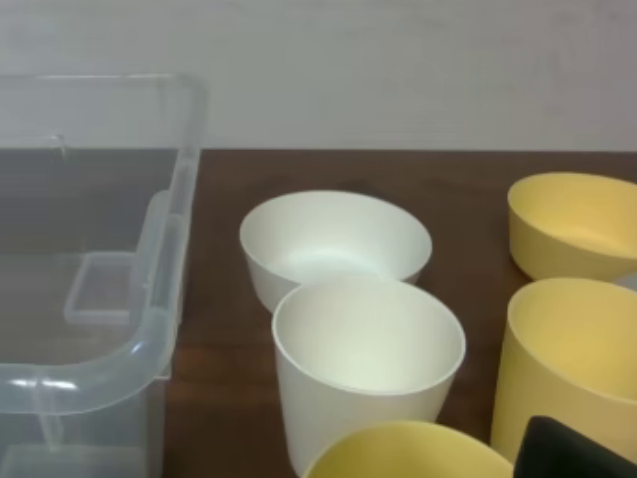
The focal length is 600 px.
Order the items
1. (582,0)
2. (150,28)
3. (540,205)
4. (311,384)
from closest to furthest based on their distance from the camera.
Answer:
(311,384) → (540,205) → (150,28) → (582,0)

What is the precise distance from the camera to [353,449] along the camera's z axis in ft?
0.648

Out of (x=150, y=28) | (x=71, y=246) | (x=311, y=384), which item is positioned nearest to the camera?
(x=311, y=384)

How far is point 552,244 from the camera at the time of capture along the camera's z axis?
16.05 inches

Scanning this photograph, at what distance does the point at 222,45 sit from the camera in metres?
0.550

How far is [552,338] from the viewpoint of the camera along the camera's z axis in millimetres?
296

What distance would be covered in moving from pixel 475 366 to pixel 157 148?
9.37 inches

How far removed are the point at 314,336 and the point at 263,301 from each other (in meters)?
0.120

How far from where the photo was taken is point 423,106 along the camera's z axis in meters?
0.607

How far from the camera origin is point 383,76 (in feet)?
1.924

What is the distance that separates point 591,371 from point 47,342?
291mm

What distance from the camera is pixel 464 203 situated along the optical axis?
538mm

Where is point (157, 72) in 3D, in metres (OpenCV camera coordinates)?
(-0.153, -0.158, 0.553)

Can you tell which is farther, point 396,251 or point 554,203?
point 554,203

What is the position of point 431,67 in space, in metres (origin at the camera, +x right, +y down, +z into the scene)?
(0.103, -0.161, 0.587)

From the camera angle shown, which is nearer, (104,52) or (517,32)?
(104,52)

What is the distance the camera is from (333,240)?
17.35 inches

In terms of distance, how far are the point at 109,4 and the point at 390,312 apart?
0.401 metres

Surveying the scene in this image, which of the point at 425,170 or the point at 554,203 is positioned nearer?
the point at 554,203

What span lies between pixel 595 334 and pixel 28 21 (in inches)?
19.82

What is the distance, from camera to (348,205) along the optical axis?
435 millimetres

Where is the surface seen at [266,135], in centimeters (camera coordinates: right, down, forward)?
(-5.4, -10.4, 60.5)

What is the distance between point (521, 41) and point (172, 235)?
486mm
